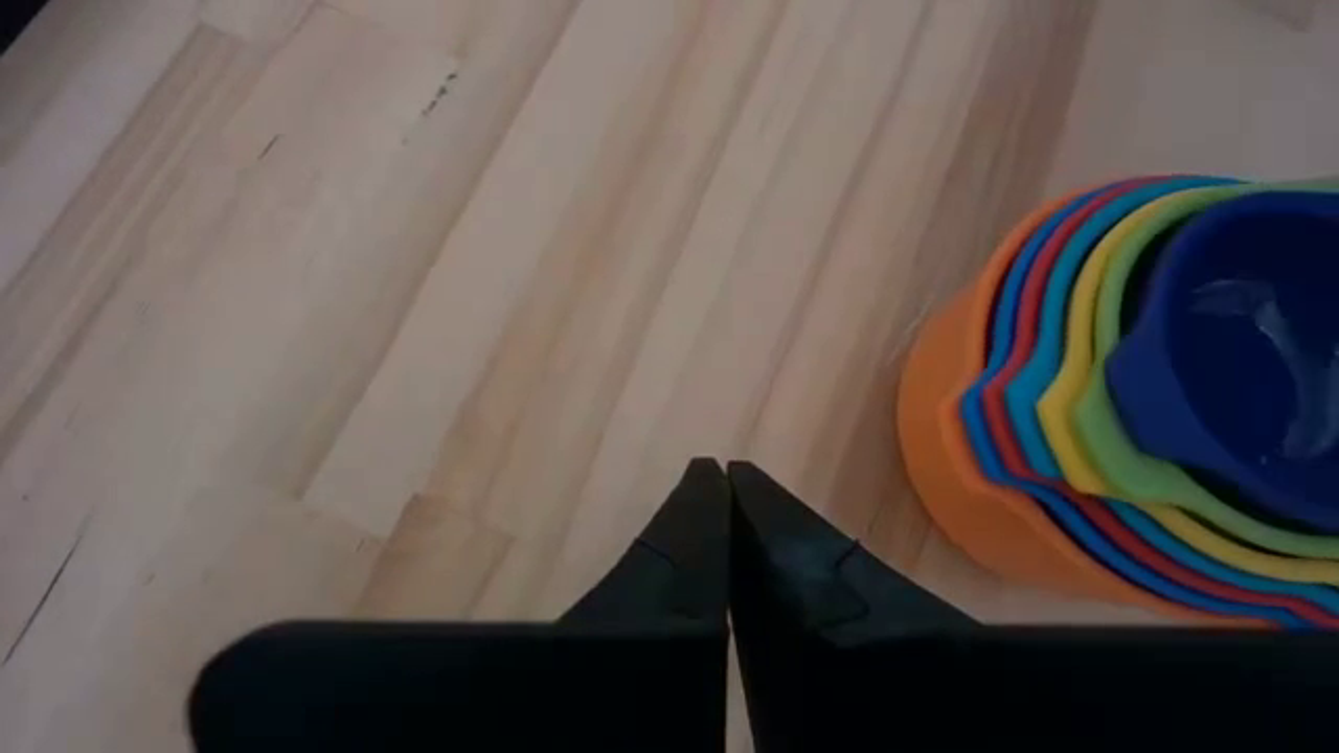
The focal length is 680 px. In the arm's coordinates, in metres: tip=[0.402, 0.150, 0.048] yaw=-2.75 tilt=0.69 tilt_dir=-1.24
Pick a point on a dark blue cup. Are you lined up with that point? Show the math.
Dark blue cup: at (1239, 360)
Spot straight below the gripper: (707, 540)
Error right in the image ≈ 0.088 m
Error up in the image ≈ 0.023 m
Image right, in the arm's axes = (cos(yaw), sin(yaw)) = (cos(-2.75), sin(-2.75)) = (-0.924, -0.382)
Image up, in the arm's axes = (-sin(yaw), cos(yaw)) = (0.382, -0.924)
Move = error right × image right + error up × image up = 0.088 × (-0.924, -0.382) + 0.023 × (0.382, -0.924) = (-0.073, -0.055) m
Target = tip + move = (0.402, 0.150) + (-0.073, -0.055) = (0.329, 0.095) m
Length of the move = √((-0.073)² + (-0.055)²) = 0.091 m
Lined up (within 0.02 m)? 0.091 ≥ 0.02, so no
